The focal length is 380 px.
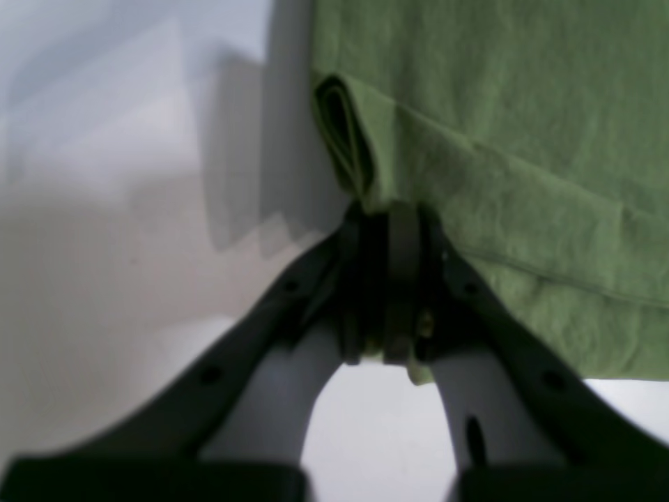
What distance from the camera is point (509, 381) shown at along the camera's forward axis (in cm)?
6.0

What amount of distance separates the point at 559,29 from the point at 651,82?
2.33 inches

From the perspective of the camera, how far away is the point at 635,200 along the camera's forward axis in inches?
6.41

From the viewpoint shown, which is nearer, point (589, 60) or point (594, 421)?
point (594, 421)

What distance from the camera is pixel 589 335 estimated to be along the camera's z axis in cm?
15.7

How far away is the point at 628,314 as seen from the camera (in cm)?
16.3

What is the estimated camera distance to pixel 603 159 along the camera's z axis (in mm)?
158

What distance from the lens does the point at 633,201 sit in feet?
0.531

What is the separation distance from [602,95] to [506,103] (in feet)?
0.182

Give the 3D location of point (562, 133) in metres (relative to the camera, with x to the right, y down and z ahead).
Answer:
(0.098, -0.050, 0.151)

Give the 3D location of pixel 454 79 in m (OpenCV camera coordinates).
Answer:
(0.045, -0.064, 0.137)

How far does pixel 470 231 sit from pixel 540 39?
91mm

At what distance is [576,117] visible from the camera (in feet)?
0.503

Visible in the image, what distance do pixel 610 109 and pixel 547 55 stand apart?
0.135 ft

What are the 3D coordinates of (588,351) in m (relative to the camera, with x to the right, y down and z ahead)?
(0.114, 0.045, 0.156)

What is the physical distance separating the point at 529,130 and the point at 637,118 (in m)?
0.067

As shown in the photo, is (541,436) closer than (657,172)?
Yes

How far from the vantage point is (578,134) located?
153 mm

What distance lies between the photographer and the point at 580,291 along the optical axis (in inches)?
6.15

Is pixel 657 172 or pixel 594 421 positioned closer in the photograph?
pixel 594 421

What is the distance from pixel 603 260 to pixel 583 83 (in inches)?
3.12
